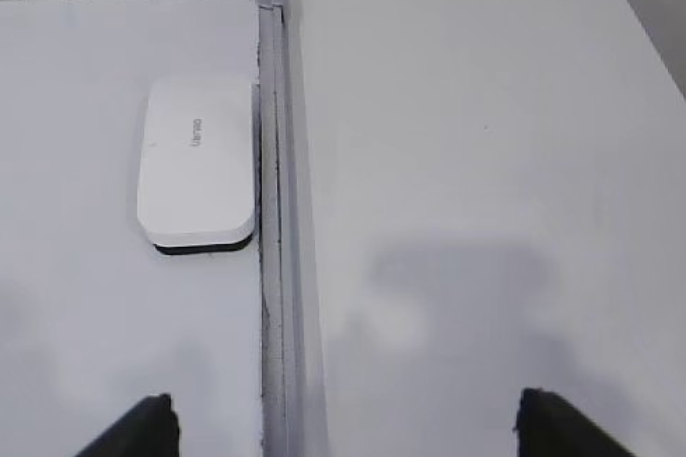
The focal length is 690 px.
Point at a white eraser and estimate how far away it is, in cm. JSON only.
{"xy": [196, 174], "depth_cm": 37.2}
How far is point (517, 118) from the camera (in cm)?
42.0
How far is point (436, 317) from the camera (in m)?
0.34
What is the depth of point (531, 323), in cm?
33.5
